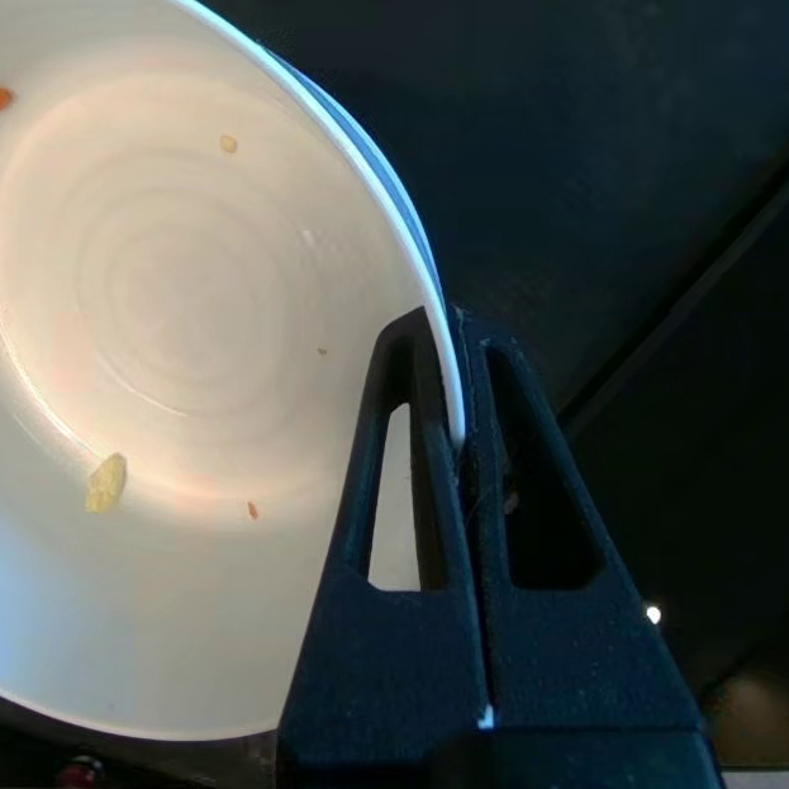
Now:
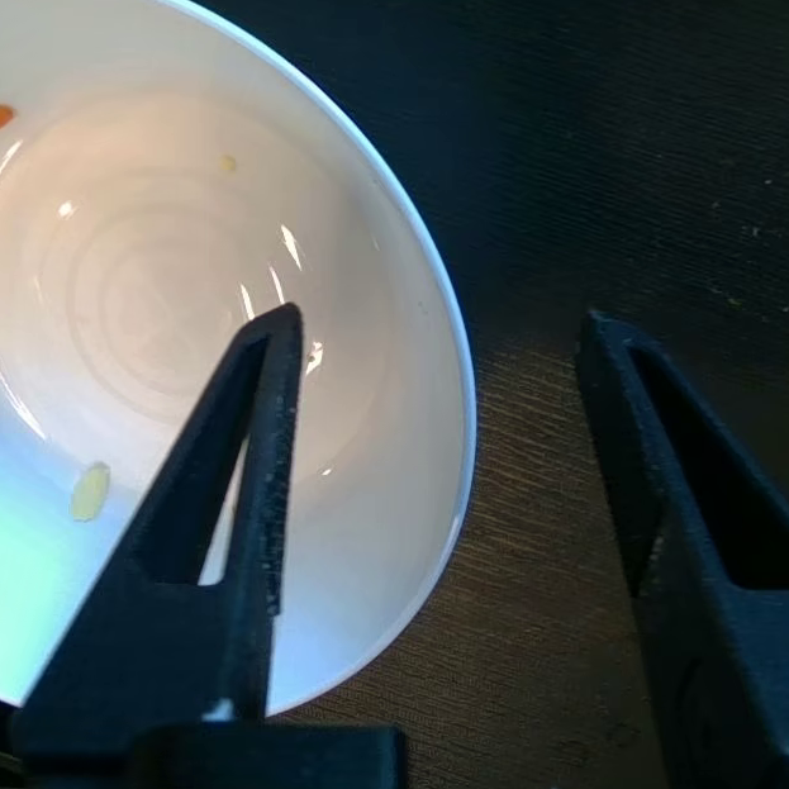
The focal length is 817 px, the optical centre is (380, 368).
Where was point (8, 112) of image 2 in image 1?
moved
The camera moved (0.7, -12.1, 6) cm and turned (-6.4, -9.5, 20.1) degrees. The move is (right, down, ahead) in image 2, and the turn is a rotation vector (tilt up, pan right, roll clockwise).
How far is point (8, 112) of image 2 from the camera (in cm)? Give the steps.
Match in image 1: it moved, so can't triangulate
Depth by eye ≈ 12.7 cm
